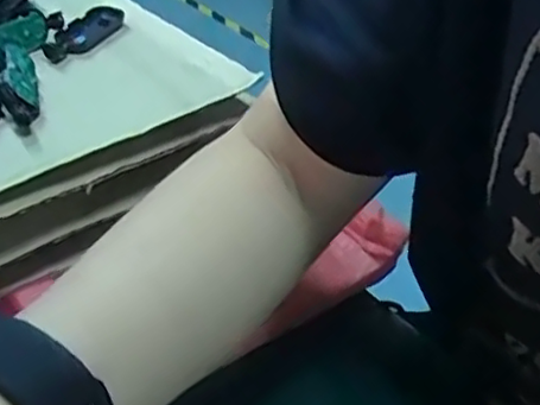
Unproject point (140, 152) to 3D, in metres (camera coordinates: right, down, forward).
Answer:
(-0.058, -0.022, 0.330)

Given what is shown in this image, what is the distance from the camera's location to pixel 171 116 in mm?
333

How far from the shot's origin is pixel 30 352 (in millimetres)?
205

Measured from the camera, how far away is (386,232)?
0.389m

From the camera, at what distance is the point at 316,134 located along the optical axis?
0.898ft

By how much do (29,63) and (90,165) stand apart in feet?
0.228

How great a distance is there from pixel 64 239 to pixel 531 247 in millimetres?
184

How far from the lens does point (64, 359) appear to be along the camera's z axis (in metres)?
0.207

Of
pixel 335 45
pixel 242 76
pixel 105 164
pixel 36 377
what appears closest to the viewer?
pixel 36 377

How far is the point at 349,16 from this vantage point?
25.2cm

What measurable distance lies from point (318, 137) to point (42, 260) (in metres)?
0.128

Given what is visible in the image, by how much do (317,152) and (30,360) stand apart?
5.08 inches

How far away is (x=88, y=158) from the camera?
1.009 ft

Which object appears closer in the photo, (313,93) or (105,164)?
(313,93)

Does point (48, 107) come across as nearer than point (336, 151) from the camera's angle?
No

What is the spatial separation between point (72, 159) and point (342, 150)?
0.111m

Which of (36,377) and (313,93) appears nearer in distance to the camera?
(36,377)

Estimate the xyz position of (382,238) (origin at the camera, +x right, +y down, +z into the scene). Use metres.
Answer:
(0.059, 0.019, 0.391)

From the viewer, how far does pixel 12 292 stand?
11.93 inches

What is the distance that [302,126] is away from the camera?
27.6cm

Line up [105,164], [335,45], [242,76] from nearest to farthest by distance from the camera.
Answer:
[335,45] → [105,164] → [242,76]

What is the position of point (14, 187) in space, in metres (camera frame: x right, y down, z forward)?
(-0.101, -0.006, 0.286)
